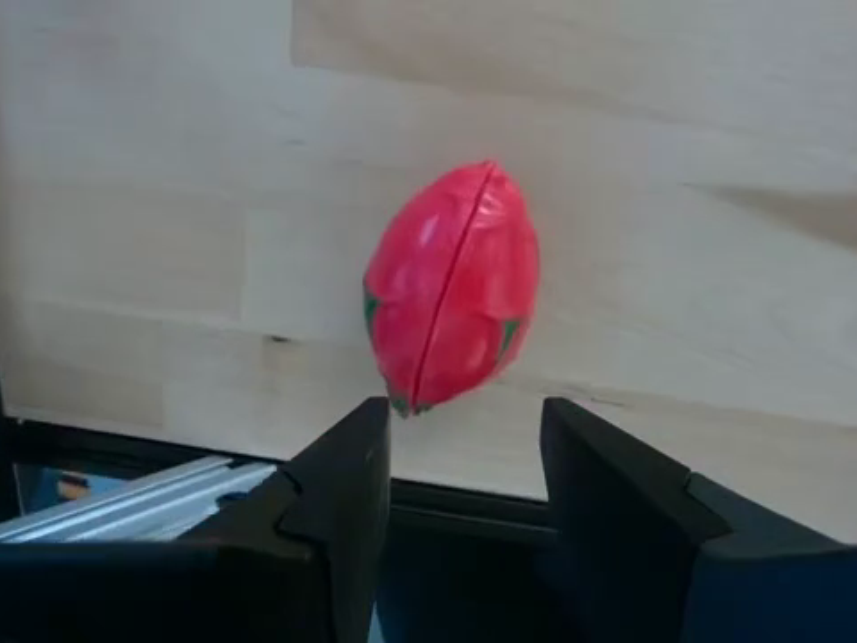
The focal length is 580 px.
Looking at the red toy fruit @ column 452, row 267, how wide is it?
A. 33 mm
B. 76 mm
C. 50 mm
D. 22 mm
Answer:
C.
